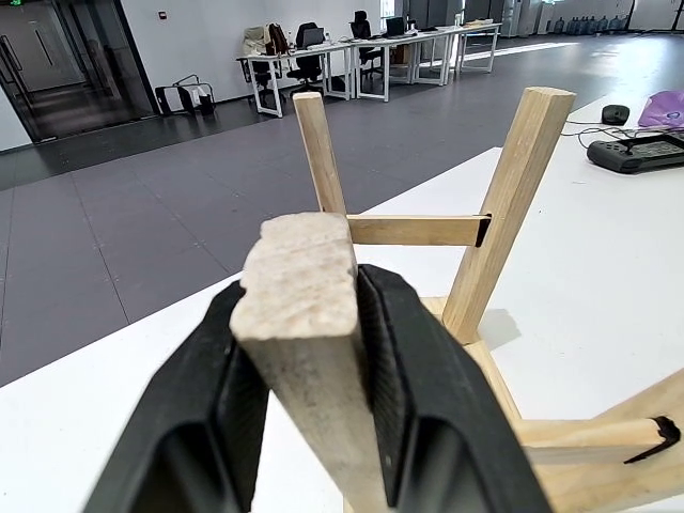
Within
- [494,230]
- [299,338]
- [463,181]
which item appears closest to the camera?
[299,338]

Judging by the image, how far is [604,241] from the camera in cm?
43.6

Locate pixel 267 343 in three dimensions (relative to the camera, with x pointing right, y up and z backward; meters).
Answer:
(-0.013, -0.014, -0.062)

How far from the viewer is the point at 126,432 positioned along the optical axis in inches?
2.12

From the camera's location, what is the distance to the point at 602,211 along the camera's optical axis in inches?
19.54

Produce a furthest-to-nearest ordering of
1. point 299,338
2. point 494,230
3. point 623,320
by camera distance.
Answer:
point 623,320 → point 494,230 → point 299,338

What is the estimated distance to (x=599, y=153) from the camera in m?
0.63

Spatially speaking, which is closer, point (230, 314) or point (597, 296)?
point (230, 314)

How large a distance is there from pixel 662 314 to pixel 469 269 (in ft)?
0.78

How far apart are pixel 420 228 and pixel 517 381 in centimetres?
16.6

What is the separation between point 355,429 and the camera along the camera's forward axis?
85 millimetres

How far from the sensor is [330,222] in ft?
0.29

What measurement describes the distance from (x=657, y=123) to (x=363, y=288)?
3.466 feet

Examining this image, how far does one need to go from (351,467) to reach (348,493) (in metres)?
0.02

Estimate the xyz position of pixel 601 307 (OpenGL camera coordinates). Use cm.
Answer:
(27.9, -4.1, -34.3)

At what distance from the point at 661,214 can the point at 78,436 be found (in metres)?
0.76

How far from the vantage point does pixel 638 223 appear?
1.510 ft

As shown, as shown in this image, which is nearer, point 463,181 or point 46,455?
point 46,455

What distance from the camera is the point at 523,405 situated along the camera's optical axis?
265 millimetres

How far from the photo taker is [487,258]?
0.24 metres

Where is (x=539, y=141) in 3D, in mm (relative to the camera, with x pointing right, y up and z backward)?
(118, 74, -189)

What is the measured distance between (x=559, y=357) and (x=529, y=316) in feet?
0.17

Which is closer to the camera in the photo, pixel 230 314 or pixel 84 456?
pixel 230 314
